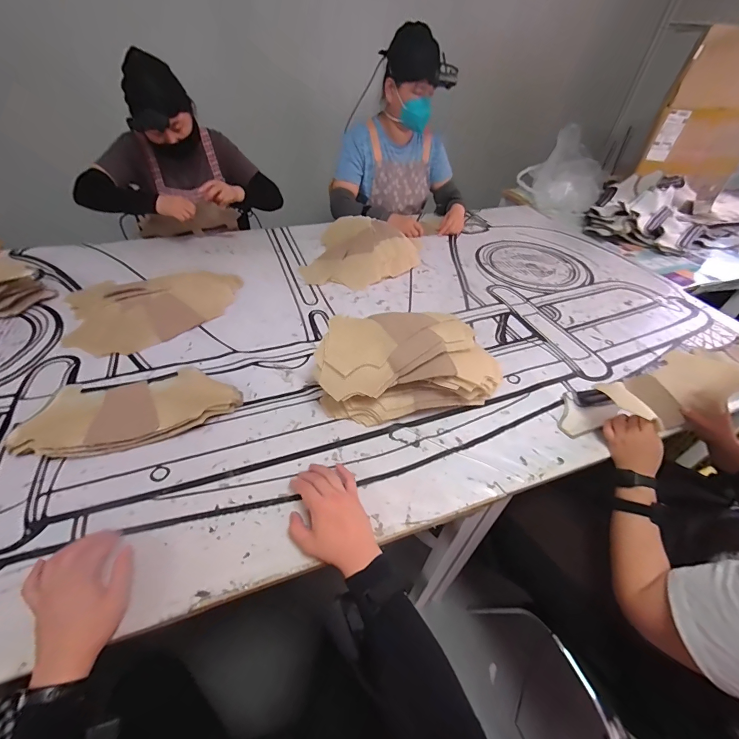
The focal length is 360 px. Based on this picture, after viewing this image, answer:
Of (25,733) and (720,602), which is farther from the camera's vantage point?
(720,602)

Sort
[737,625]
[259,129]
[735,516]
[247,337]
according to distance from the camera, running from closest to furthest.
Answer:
[737,625]
[735,516]
[247,337]
[259,129]

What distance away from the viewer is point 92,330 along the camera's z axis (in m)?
0.849

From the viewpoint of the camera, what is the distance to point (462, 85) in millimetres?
1509

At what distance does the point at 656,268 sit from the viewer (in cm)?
118.6

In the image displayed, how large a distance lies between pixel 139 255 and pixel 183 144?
1.310ft

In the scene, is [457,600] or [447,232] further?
[447,232]

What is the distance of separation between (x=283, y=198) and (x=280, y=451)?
1.108 m

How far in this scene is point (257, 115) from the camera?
126.1cm

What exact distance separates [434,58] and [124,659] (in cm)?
161.8

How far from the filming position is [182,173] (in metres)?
1.268

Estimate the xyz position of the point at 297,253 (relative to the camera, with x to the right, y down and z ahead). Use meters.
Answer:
(-0.243, -0.393, 1.205)

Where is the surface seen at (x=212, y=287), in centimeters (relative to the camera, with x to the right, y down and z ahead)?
(-42.8, -22.4, 97.0)

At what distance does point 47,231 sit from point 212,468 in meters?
1.280

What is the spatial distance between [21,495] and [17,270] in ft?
2.253

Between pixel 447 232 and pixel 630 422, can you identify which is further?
pixel 447 232

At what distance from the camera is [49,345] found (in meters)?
0.844

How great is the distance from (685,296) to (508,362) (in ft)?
2.251

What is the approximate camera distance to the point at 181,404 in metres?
0.676

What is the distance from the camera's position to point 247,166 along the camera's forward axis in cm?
131.3

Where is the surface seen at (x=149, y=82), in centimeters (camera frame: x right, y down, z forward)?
(-61.6, -80.6, 99.9)

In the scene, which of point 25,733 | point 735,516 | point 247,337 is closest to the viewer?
point 25,733

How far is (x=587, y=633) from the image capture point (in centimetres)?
67.5
